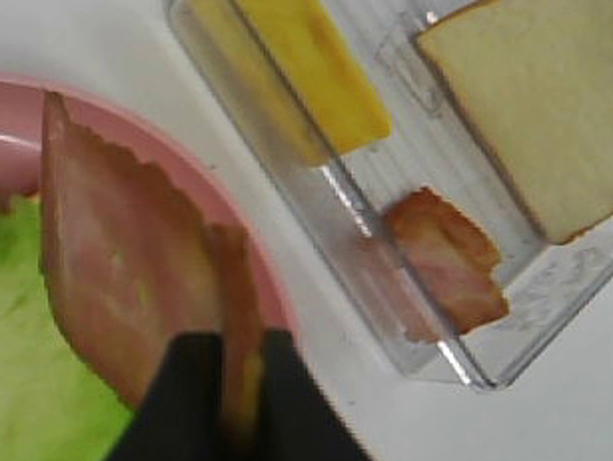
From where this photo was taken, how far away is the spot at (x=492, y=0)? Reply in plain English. Seen from the camera, the spot at (x=492, y=0) lies at a depth of 398 mm.
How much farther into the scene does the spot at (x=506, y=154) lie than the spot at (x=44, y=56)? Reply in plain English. The front-to-back separation from the spot at (x=44, y=56) back to the spot at (x=506, y=154) is 80 mm.
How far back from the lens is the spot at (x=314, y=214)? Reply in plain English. The camera is separated from the spot at (x=314, y=214) by 377 mm.
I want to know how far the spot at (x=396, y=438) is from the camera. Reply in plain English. Relative to the camera, the spot at (x=396, y=438) sits at a depth of 388 mm.
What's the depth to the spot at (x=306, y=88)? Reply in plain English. From the lens, the spot at (x=306, y=88) is about 330 mm away.
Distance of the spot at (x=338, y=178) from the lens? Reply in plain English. The distance from the camera to the spot at (x=338, y=178) is 342 mm.
